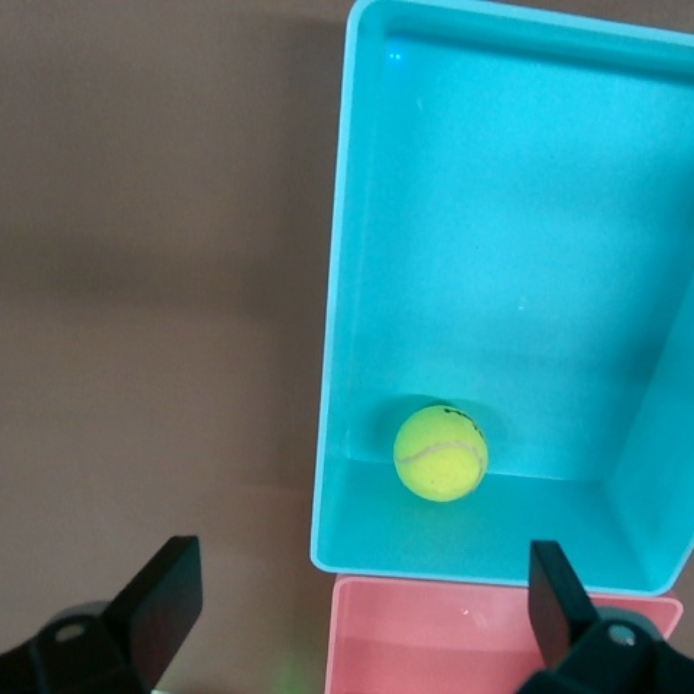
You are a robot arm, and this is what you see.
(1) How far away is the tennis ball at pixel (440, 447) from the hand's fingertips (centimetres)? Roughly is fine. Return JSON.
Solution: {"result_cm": 20}
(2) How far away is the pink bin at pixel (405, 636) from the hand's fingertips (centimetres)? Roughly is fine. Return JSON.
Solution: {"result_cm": 44}
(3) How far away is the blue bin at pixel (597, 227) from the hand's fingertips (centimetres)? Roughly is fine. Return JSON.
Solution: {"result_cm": 26}
